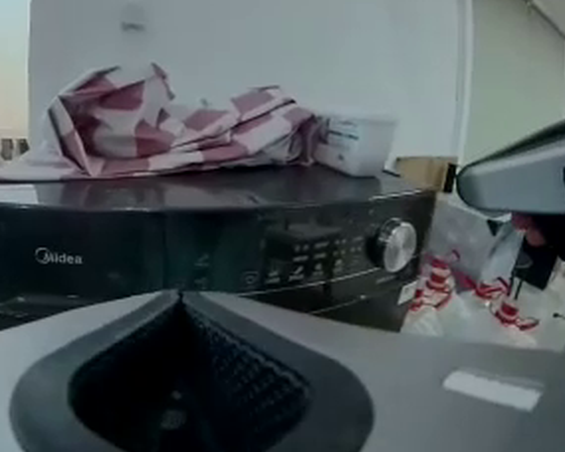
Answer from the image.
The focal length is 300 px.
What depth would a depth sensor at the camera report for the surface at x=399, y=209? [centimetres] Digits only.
39.4
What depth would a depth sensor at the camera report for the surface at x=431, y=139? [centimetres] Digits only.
170.3
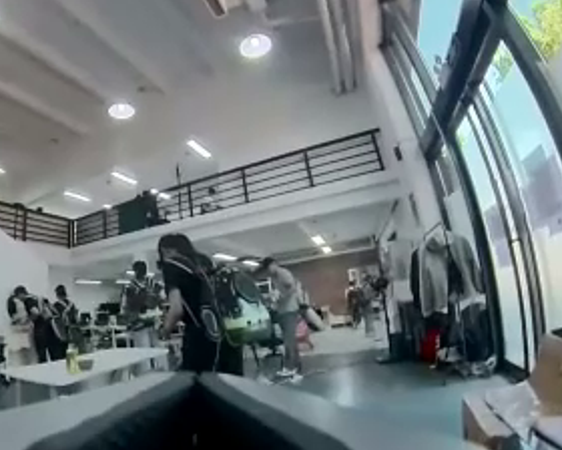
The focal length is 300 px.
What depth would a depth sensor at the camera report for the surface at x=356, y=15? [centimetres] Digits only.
394.5
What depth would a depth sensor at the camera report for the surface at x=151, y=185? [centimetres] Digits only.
583.0
